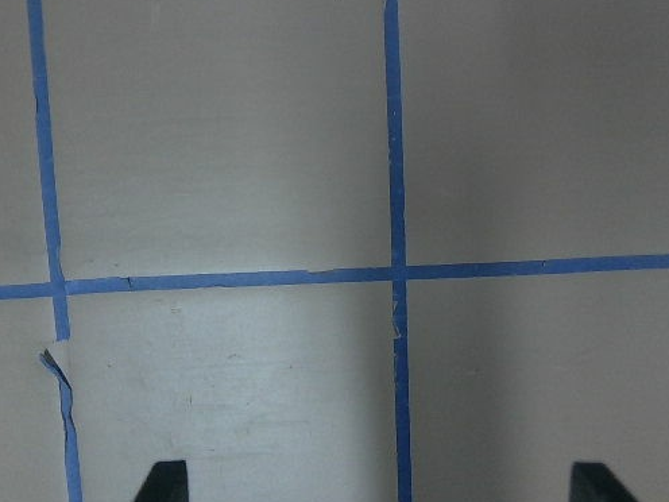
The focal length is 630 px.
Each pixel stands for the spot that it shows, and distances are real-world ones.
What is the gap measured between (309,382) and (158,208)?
0.536ft

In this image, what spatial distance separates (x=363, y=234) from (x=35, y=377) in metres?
0.26

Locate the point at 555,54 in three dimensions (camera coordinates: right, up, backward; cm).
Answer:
(15.0, 13.3, -42.7)

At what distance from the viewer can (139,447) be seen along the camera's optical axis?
1.489ft

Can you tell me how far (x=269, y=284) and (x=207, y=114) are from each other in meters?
0.12

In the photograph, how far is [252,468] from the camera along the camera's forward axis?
0.46 meters

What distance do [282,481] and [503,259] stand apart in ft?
0.74

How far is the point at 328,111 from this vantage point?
1.411ft

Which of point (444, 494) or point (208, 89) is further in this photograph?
point (444, 494)

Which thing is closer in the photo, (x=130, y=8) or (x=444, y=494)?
(x=130, y=8)

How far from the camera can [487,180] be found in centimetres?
43.5

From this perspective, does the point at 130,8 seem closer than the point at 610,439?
Yes

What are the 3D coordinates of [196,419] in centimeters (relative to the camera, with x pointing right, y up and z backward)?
(-10.0, -12.2, -45.2)

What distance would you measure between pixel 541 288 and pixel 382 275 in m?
0.11

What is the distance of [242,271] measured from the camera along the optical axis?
441mm

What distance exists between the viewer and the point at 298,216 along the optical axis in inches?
17.21

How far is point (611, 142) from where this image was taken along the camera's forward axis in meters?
0.43

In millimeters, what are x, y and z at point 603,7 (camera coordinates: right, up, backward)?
(181, 164, -424)

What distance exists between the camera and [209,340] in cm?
44.6

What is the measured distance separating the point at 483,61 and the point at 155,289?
0.28 m

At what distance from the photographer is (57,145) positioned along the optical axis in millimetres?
432
